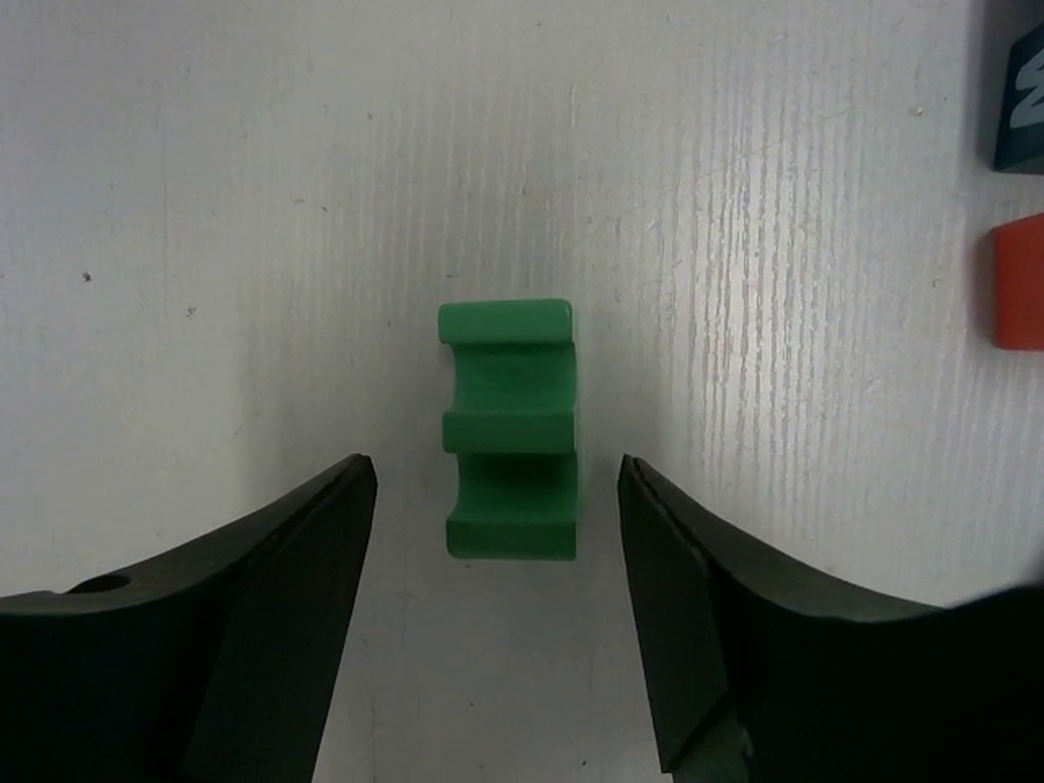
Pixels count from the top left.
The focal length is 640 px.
### I'm curious how long the green stepped block @ (509, 424) is. In centimetres, please.
5.8

### Is the breadth of the green stepped block @ (509, 424) smaller than 6.4 cm?
yes

### What's the length of the vector from the red block @ (1017, 240) to the green stepped block @ (509, 424) in centimetres?
12.1

